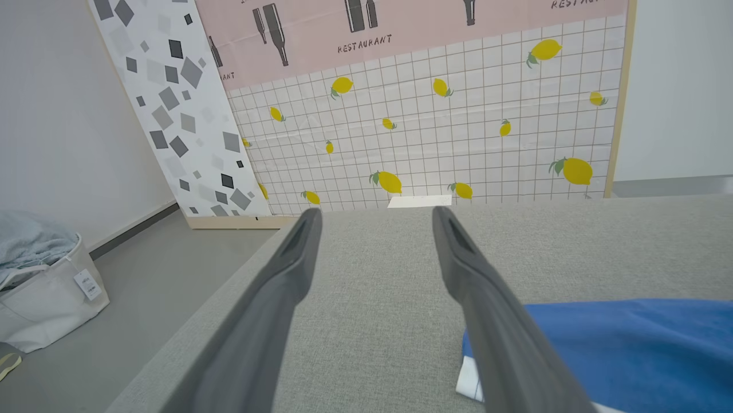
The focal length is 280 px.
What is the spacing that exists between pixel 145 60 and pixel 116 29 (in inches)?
6.35

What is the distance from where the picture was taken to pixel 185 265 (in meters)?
1.21

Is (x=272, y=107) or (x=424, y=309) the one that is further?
(x=272, y=107)

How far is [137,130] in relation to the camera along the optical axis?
1596mm

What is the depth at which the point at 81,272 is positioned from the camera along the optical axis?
972 millimetres

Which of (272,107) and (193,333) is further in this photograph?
(272,107)

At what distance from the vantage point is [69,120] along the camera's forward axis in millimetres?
1323

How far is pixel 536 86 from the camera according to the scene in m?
0.77

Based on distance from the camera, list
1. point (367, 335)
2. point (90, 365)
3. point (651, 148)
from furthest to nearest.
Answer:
point (651, 148) → point (90, 365) → point (367, 335)

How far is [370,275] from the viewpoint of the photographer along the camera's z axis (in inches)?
13.57

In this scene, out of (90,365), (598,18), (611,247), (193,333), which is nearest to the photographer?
(611,247)

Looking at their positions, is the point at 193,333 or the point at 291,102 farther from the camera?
the point at 291,102

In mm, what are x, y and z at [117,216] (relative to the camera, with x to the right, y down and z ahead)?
(-1394, 119, 1539)

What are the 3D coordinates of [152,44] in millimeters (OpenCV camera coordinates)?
(-818, -583, 1046)

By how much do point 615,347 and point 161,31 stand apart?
1.44 meters

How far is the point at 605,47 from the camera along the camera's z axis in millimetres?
684

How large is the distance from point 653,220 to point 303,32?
3.111ft

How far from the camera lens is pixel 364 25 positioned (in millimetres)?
818

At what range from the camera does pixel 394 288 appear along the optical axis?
315 millimetres

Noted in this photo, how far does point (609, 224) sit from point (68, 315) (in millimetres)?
1543

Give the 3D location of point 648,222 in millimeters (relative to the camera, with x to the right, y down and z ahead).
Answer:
(349, 34, 327)

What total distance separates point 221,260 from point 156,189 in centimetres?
93.6

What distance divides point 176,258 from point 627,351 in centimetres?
153.7
